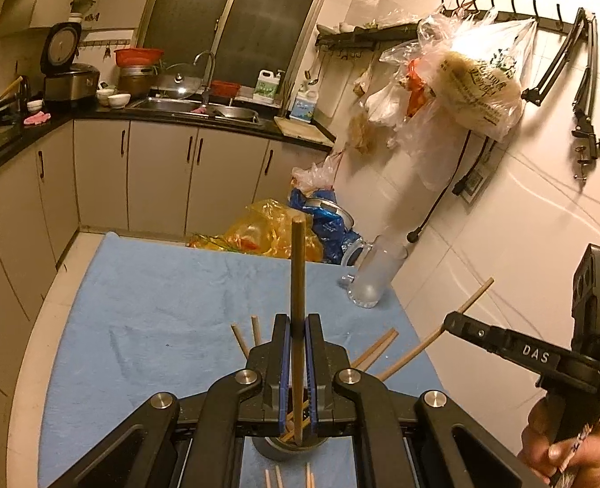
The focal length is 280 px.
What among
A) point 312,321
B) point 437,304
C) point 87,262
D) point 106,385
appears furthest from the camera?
point 87,262

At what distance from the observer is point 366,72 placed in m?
1.04

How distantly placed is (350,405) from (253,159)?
4.607ft

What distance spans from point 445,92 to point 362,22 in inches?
42.93

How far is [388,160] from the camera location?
3.089 ft

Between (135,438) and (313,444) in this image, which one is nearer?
(135,438)

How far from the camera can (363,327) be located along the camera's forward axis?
0.54 metres

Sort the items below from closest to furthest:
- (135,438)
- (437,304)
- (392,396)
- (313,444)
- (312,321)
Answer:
(135,438) < (392,396) < (312,321) < (313,444) < (437,304)

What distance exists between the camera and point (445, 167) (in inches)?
25.07

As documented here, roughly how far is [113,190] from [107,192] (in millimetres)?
44

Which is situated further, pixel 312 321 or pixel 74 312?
pixel 74 312

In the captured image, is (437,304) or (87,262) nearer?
(437,304)

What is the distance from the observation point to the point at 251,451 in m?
0.28

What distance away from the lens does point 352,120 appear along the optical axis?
1.10m

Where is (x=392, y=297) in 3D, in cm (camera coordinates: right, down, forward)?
(23.3, 13.4, 65.4)

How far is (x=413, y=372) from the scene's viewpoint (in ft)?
1.56

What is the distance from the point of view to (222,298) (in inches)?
19.05

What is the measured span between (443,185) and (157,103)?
1499 mm

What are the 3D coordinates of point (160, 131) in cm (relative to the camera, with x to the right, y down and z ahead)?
(-67.9, -55.5, 114.1)

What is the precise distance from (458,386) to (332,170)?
99.8 centimetres

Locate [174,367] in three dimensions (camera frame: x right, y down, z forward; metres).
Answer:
(-0.184, 0.180, 0.344)

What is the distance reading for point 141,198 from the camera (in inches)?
52.50

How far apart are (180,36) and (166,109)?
66.2 cm
